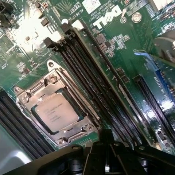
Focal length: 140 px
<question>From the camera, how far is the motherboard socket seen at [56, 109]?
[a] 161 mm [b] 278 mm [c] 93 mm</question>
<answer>a</answer>
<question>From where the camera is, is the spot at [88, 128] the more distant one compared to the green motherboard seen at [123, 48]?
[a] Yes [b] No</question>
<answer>a</answer>
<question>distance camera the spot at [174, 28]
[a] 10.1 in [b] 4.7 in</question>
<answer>b</answer>
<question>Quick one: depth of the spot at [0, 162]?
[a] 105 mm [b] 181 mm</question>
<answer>b</answer>
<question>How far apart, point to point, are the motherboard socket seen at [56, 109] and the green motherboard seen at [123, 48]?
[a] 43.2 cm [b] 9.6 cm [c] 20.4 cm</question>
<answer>b</answer>
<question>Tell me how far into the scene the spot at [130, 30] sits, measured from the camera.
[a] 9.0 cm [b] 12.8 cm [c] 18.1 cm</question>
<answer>b</answer>
